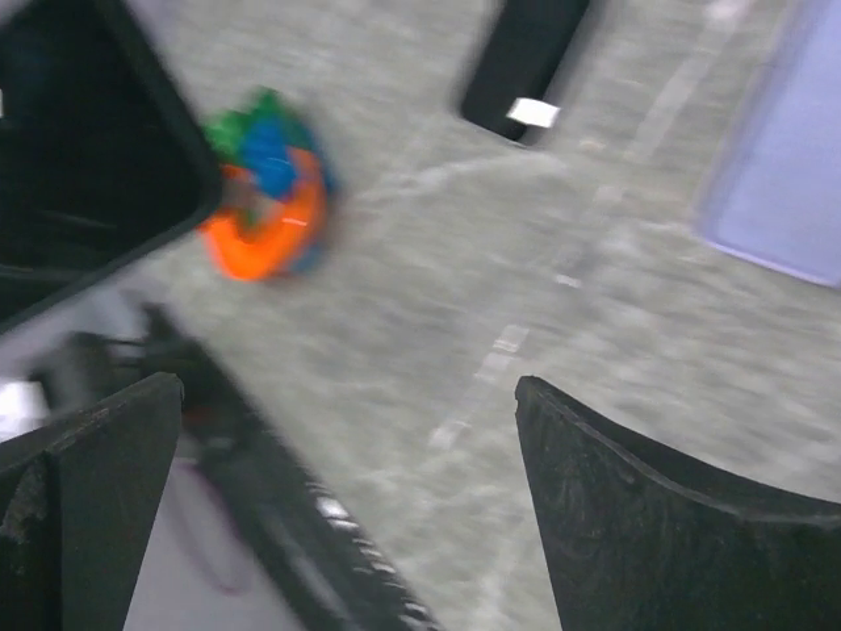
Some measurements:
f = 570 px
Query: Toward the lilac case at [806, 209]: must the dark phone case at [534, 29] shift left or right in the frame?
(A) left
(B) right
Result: (B) right
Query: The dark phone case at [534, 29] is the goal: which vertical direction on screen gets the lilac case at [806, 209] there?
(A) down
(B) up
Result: (B) up
